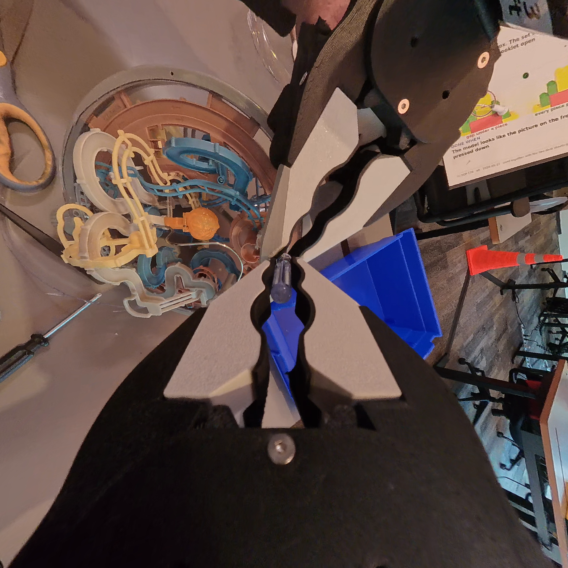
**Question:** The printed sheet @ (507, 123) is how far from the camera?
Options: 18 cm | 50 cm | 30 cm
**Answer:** 30 cm

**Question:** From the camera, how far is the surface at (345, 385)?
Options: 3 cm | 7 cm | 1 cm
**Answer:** 7 cm

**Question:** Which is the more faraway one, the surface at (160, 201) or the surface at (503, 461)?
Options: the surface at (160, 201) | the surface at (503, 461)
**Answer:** the surface at (503, 461)

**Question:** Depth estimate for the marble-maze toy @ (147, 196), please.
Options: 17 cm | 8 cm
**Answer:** 17 cm

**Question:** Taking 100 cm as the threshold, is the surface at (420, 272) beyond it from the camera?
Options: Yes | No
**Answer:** No

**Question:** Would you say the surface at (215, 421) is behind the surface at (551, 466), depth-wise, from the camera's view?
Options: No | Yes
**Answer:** No

